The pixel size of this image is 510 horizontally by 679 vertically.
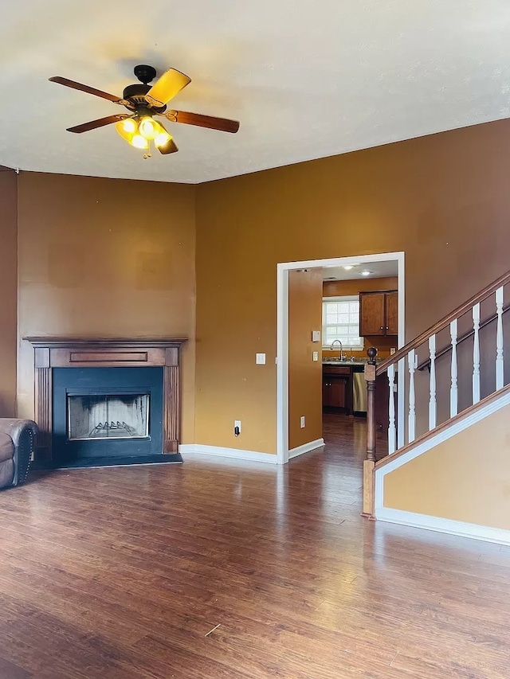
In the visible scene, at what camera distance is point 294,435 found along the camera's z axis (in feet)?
17.5

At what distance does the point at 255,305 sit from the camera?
17.0 ft

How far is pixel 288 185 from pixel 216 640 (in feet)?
13.7

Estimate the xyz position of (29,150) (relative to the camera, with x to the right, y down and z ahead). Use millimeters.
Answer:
(-2158, -1812, 4496)

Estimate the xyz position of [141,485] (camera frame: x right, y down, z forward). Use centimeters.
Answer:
(-104, 133, 430)

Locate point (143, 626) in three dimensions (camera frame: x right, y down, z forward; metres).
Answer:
(-0.51, 1.32, 2.17)

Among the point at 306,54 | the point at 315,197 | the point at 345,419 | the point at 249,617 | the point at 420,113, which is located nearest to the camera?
the point at 249,617

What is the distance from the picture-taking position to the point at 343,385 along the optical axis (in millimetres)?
8141

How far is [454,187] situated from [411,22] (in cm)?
166

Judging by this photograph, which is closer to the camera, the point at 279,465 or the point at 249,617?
the point at 249,617

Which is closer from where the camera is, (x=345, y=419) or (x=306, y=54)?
(x=306, y=54)

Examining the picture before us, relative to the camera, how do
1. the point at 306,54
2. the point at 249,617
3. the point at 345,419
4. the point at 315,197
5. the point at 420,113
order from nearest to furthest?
the point at 249,617 → the point at 306,54 → the point at 420,113 → the point at 315,197 → the point at 345,419

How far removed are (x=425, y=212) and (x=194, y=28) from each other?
8.02ft

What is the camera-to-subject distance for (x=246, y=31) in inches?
107

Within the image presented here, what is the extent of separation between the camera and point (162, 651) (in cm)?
199

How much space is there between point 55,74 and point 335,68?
1.90 meters

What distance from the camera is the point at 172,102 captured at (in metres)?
3.65

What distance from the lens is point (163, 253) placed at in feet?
17.8

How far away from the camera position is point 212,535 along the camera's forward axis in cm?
317

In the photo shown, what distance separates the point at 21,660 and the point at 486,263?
13.0 feet

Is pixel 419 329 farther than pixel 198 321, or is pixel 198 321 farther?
pixel 198 321

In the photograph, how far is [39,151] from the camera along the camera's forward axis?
14.9 feet

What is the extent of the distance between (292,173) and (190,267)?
5.14ft
